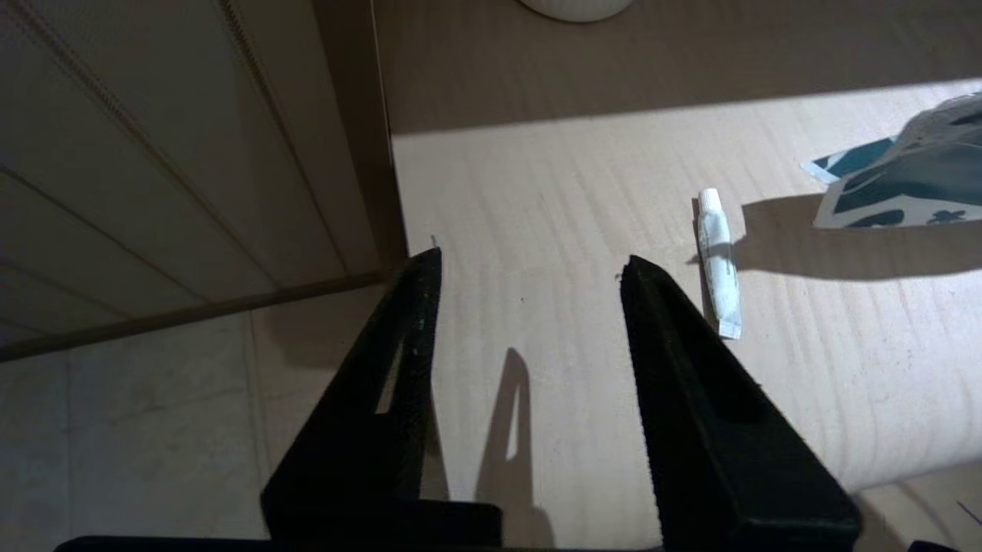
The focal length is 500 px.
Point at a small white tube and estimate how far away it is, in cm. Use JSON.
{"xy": [714, 231], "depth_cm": 24.3}
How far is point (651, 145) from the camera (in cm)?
25.9
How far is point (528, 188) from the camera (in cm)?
24.2
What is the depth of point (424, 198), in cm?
23.4
